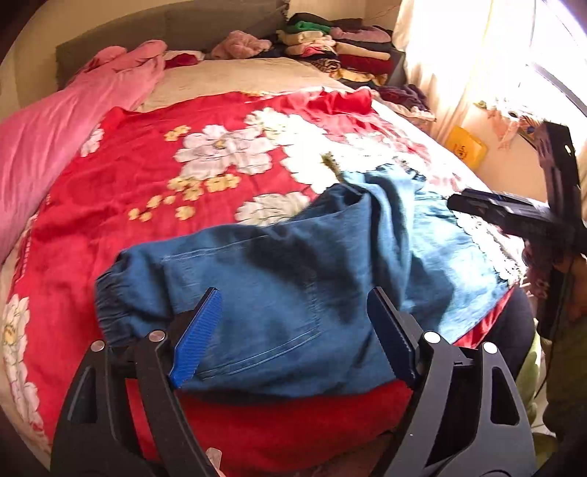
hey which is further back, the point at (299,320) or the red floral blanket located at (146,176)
the red floral blanket located at (146,176)

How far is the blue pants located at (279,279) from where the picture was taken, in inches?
~7.4 inches

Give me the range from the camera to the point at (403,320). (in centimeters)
~8.0 centimeters

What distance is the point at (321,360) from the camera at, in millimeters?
~150 millimeters

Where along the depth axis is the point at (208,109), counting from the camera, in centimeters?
~42.0 centimeters

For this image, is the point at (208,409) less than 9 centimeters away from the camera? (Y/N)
N

